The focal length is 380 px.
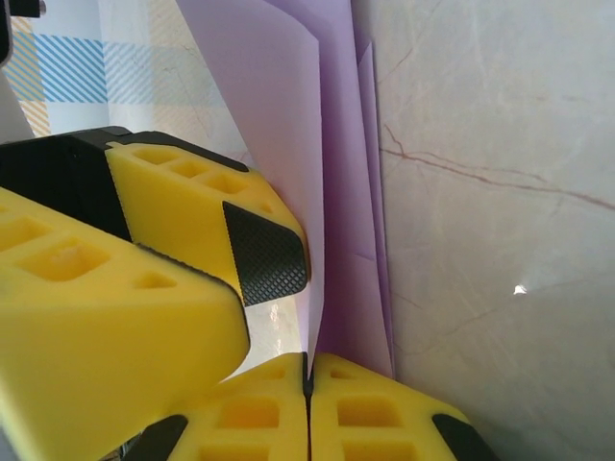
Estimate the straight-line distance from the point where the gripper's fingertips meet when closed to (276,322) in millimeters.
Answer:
39

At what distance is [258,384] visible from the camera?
7.4cm

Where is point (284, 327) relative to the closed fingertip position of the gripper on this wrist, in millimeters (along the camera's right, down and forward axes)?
(-7, -3, 32)

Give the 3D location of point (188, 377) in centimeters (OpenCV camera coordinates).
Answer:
(-1.9, 2.5, 6.3)

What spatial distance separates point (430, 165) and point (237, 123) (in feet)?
0.23

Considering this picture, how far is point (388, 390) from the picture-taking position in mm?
71

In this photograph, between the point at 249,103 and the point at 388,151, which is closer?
the point at 388,151

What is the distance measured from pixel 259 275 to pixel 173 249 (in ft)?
0.09

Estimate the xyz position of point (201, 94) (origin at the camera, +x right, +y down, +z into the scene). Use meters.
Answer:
(-0.045, -0.060, 0.166)

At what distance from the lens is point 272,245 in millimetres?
88

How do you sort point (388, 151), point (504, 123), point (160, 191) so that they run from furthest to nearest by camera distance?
point (160, 191) > point (388, 151) > point (504, 123)

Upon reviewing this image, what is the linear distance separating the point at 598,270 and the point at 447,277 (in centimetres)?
2.3

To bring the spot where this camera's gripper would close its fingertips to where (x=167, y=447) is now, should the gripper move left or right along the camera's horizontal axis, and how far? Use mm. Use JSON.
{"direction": "left", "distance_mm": 22}

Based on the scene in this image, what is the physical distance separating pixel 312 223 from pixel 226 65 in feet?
0.20

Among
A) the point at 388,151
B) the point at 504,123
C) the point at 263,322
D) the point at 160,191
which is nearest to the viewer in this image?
the point at 504,123

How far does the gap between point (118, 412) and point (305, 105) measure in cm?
7.2

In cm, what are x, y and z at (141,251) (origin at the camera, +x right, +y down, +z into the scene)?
(-2.9, 0.3, 6.8)

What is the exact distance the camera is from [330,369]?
81 millimetres

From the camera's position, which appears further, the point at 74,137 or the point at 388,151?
the point at 74,137

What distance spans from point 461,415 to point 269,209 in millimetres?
58

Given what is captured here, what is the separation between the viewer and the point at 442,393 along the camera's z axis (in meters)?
0.07

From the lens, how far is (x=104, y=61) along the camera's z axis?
47.6 cm

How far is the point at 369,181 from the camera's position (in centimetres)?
7.8

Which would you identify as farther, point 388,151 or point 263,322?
point 263,322

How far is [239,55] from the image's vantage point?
0.354ft

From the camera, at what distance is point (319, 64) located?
3.24 inches

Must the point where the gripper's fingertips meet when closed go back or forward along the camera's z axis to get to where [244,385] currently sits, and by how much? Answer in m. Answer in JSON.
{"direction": "back", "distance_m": 0.019}
